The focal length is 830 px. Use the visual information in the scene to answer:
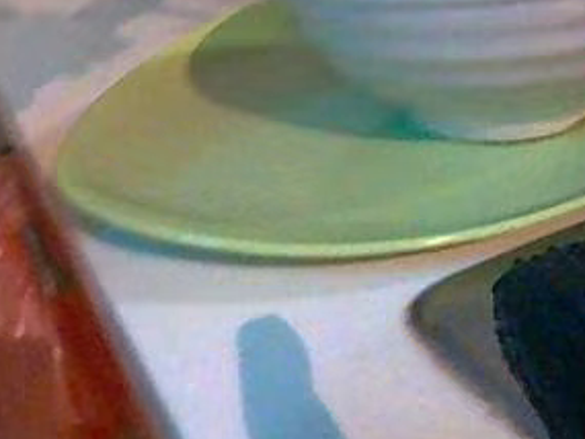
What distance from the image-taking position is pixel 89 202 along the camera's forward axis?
0.876 feet

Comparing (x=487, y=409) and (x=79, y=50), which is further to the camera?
(x=79, y=50)

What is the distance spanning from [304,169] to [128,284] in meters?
0.07

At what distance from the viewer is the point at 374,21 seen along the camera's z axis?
8.68 inches

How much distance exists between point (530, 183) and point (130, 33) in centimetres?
30.0

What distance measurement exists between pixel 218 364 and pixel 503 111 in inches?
4.31

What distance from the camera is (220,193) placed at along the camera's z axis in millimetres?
273

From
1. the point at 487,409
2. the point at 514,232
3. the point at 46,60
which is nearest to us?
the point at 487,409

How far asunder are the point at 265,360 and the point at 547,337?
0.418 ft

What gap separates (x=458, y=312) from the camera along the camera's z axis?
0.21m

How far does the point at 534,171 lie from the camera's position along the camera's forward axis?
0.25 m

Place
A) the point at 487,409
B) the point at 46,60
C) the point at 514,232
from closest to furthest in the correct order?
the point at 487,409, the point at 514,232, the point at 46,60

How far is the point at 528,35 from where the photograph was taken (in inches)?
8.27

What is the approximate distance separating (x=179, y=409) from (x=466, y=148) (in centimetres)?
12.6

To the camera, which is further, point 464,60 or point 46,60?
point 46,60

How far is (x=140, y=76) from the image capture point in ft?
1.20

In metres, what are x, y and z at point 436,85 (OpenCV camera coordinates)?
(0.039, -0.038, 0.234)

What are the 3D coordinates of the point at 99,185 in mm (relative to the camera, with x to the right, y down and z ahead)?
(-69, -12, 282)

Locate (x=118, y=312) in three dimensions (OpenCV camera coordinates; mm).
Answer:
(-53, 28, 240)

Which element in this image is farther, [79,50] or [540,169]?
[79,50]

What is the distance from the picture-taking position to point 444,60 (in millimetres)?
223

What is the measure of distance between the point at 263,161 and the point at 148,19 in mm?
242

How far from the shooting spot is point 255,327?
0.22m
